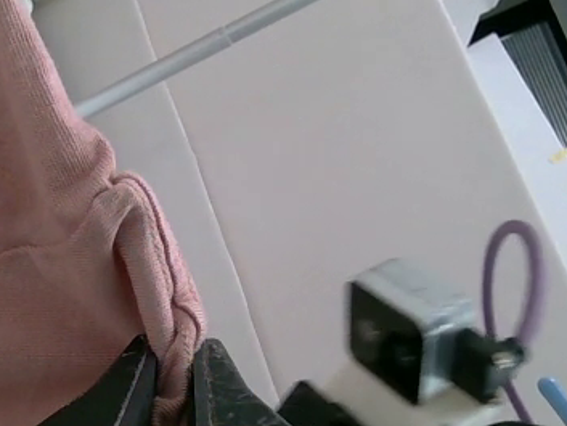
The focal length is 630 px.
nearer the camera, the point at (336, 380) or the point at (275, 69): The point at (336, 380).
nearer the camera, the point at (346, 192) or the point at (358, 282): The point at (358, 282).
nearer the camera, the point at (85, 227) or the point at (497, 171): The point at (85, 227).
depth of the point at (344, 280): 83.6 centimeters.
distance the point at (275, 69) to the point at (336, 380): 67.9 centimeters.
